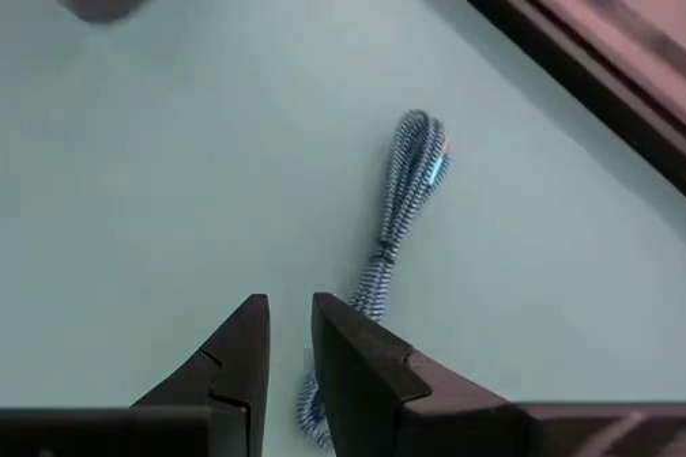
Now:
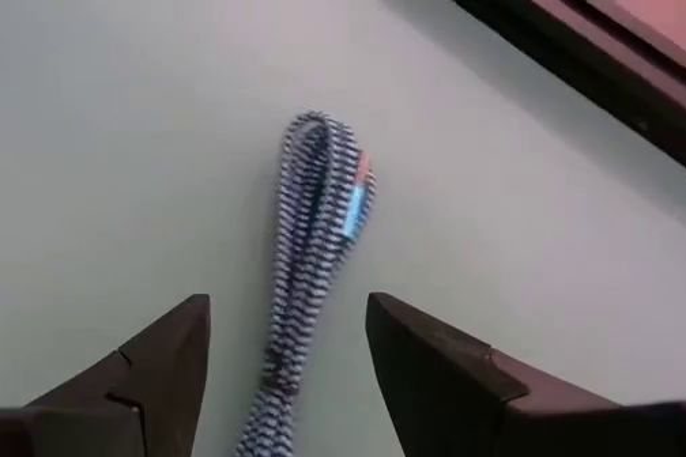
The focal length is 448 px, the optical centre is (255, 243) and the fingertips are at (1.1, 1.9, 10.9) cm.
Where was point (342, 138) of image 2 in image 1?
[436, 127]
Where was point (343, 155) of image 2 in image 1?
[436, 137]
